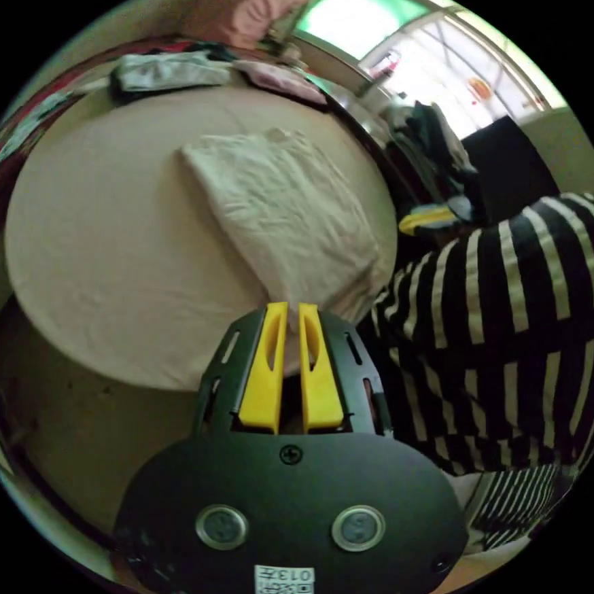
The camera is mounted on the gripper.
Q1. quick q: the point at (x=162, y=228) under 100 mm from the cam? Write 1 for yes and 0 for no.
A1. 0

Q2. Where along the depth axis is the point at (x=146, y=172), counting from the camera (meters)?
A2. The depth is 0.192 m.

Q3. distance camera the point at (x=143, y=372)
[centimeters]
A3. 15.7 cm or so.

